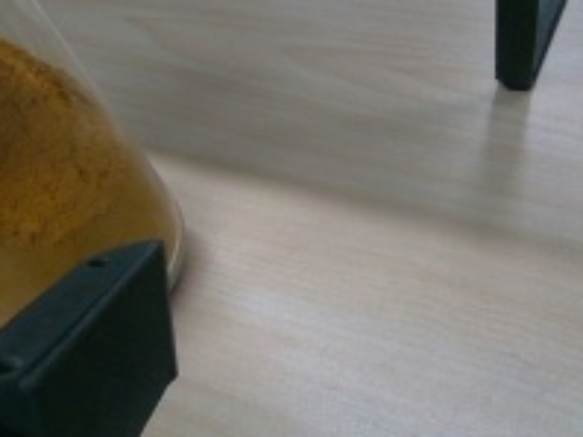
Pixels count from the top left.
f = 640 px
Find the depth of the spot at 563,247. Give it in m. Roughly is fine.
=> 0.16
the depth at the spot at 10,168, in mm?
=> 128
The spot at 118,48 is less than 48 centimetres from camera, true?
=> Yep.
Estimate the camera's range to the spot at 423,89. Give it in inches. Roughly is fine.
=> 8
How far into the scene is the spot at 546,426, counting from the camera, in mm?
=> 131
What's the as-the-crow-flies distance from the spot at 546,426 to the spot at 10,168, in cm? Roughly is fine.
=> 12
